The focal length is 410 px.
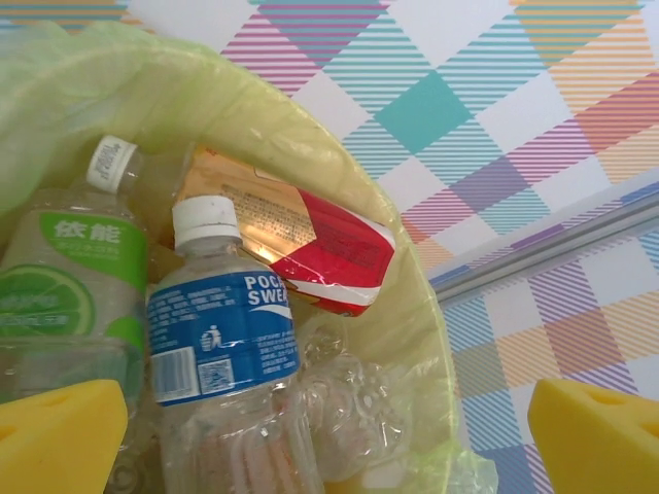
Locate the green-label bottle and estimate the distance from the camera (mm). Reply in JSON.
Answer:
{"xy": [72, 277], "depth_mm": 158}

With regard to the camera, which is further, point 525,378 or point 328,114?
point 525,378

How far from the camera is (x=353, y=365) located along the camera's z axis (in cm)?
21.3

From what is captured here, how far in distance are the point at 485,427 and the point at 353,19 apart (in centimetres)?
65.0

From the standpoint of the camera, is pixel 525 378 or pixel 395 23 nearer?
pixel 395 23

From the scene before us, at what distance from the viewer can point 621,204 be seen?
630 mm

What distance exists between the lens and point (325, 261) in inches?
9.34

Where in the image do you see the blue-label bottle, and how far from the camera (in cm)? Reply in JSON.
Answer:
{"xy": [221, 339], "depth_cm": 15.9}

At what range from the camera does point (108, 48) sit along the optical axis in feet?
0.52

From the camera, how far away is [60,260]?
0.529 ft

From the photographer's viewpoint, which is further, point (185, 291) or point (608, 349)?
point (608, 349)

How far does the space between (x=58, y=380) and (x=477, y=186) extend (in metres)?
0.57

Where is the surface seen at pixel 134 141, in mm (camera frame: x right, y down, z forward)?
(-110, -62, 233)

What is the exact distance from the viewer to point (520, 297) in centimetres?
72.6

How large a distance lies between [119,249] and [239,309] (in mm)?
64

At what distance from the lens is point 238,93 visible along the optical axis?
0.24 metres

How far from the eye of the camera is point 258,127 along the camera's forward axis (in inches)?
10.45

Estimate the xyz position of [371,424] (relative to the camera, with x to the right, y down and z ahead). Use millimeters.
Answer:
(24, 87, 199)

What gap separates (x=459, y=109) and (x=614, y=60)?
164 mm
